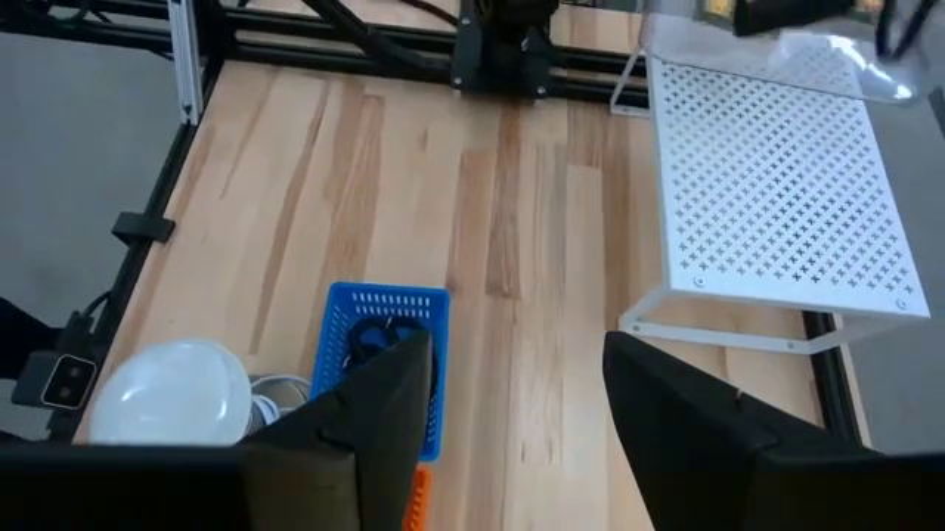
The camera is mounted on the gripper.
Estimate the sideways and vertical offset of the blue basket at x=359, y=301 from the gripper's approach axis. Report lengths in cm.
left by 12.4 cm and down by 14.0 cm
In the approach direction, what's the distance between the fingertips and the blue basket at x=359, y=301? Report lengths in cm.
approximately 33.5 cm
